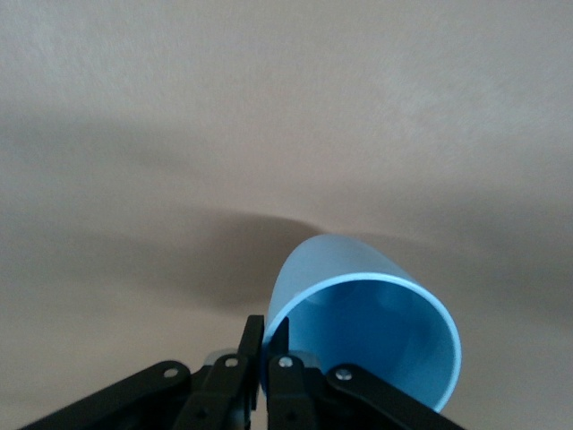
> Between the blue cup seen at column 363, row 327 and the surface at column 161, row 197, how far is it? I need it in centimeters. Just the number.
16
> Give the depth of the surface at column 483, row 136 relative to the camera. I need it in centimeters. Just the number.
24
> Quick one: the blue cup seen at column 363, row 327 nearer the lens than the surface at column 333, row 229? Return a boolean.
true
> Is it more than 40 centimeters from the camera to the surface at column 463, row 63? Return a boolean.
false
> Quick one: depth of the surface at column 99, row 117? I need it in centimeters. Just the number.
22
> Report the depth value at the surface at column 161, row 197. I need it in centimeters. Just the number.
24
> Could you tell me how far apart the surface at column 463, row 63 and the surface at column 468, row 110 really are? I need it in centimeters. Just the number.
3
